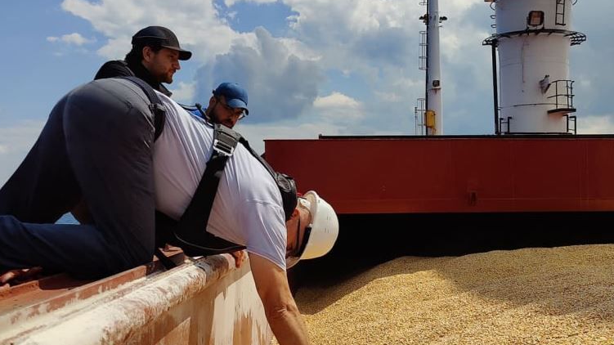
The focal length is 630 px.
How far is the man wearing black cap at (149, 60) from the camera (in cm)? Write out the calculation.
Endpoints: (94, 79), (192, 53)
Real size ≈ 37.6 cm
Size in the image = sqrt((192 - 94)^2 + (79 - 53)^2) = 101 px
Distance from the camera = focal length * real size / size in the image = 630 * 37.6 / 101 = 234.5 cm
